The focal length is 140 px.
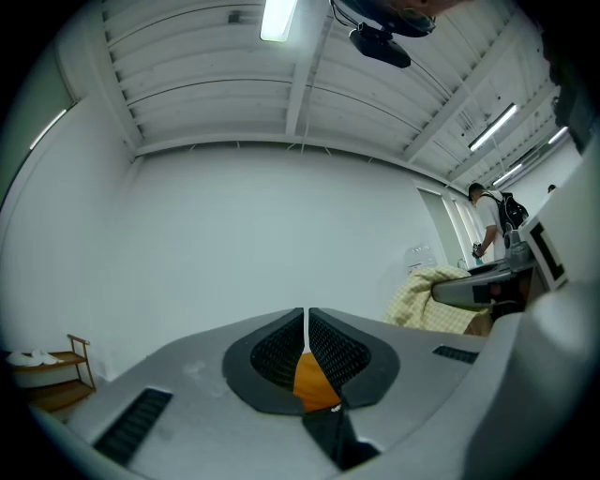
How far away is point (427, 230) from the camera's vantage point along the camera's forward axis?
152.2 cm

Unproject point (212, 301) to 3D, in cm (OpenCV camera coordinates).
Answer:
(-55.3, 38.1, 74.6)

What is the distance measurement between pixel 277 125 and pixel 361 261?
5.115 ft

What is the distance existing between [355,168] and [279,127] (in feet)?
3.253

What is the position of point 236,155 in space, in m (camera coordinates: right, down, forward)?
(-0.652, -0.845, 1.214)

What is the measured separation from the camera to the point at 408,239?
1337 mm

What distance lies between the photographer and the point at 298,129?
4.186ft

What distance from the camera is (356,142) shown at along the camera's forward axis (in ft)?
4.915

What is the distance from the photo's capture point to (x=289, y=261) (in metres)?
0.962

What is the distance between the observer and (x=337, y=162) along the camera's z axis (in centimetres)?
151.0

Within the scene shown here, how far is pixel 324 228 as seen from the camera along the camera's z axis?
1.129m

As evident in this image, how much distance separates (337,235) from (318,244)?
0.638 feet

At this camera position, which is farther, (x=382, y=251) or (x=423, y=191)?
(x=423, y=191)

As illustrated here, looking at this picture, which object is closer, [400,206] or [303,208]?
[303,208]

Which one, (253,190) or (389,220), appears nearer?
(253,190)

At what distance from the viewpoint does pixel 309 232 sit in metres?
1.080

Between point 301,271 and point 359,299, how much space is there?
19.28 inches

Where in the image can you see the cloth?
[418,305]
